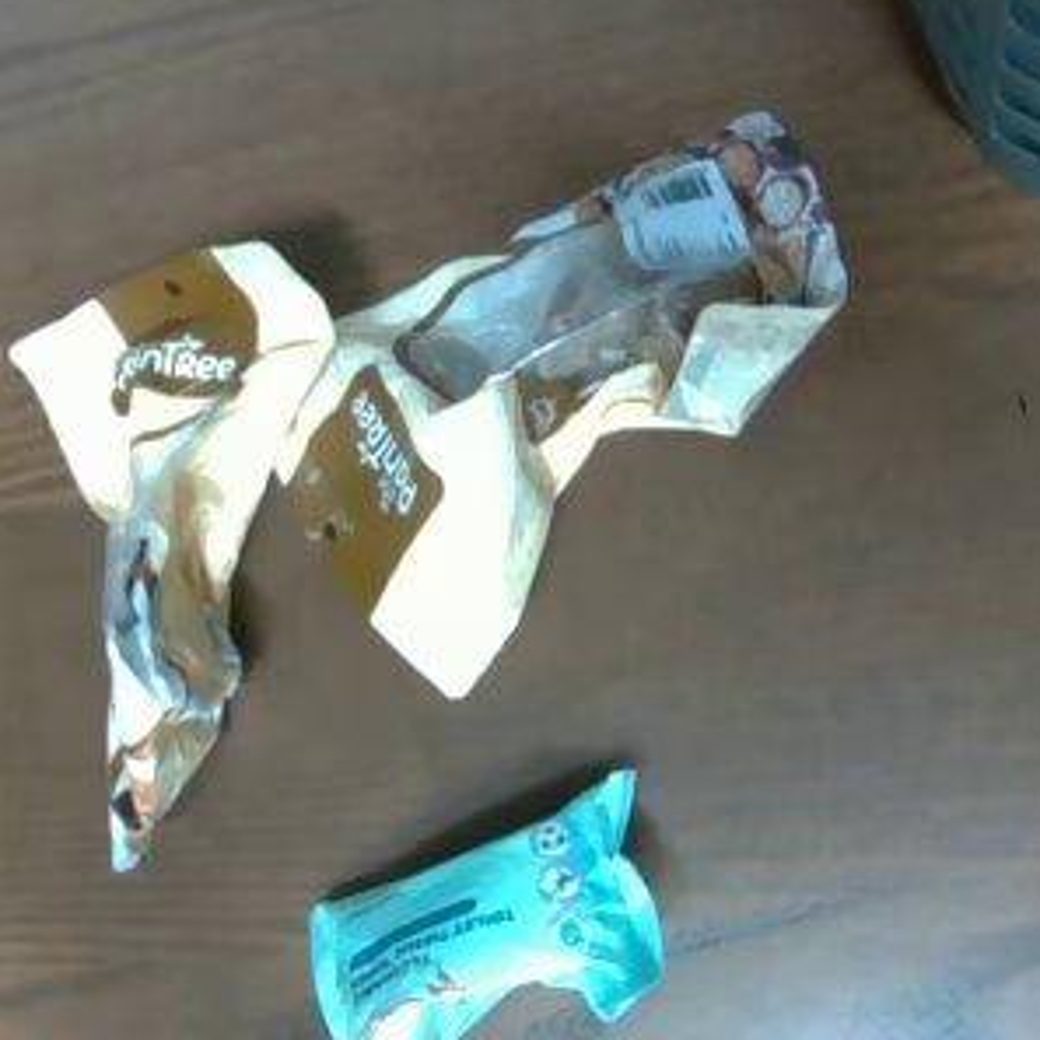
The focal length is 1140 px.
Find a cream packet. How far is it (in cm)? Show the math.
Pixel: (635, 323)
Endpoints: (336, 571), (785, 139)
Size in pixels = sqrt((785 - 336)^2 + (571 - 139)^2) = 623 px
Real size: about 21.9 cm
Distance from the camera = focal length * real size / size in pixels = 1140 * 21.9 / 623 = 40.1 cm
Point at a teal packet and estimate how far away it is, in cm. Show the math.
Pixel: (534, 912)
Endpoints: (331, 1025), (641, 886)
Size in pixels = sqrt((641 - 331)^2 + (1025 - 886)^2) = 340 px
Real size: about 10.7 cm
Distance from the camera = focal length * real size / size in pixels = 1140 * 10.7 / 340 = 35.9 cm
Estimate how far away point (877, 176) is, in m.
0.398
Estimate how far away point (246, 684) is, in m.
0.434
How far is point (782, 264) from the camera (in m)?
0.371
